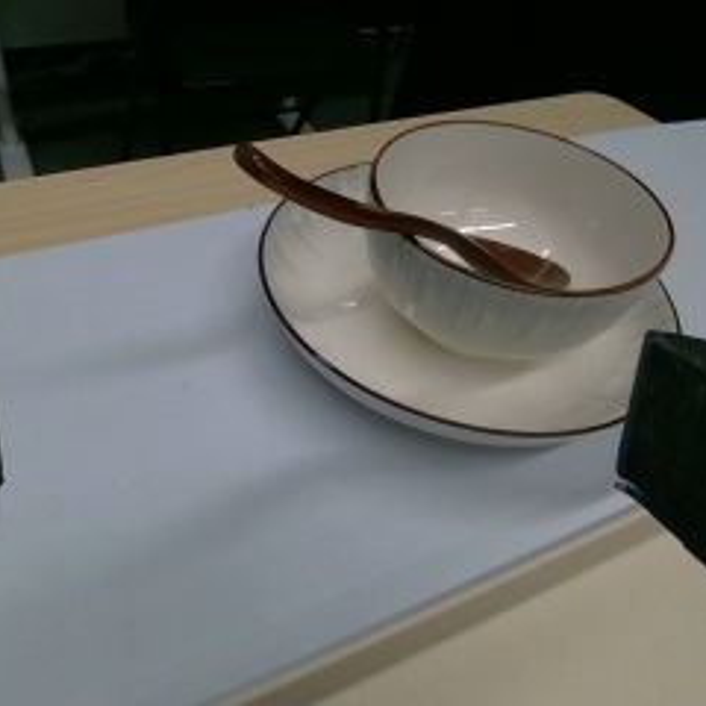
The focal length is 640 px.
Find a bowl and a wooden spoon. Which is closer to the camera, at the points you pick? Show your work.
Bowl: pixel (501, 180), depth ~ 28.8 cm
Wooden spoon: pixel (327, 204), depth ~ 18.9 cm
Comparison: 18.9 < 28.8
Closer to the camera: wooden spoon
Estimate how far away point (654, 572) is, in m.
0.217
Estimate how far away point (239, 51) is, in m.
1.095
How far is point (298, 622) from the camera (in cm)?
19.8
